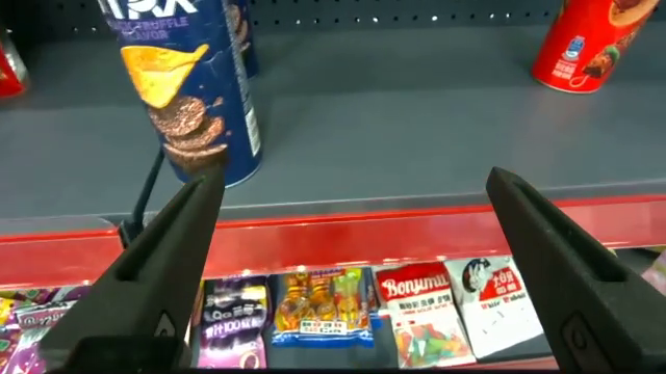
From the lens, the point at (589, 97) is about 12.7 in away.
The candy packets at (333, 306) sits 22.2 in from the camera.
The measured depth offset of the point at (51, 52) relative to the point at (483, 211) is 5.9 in.
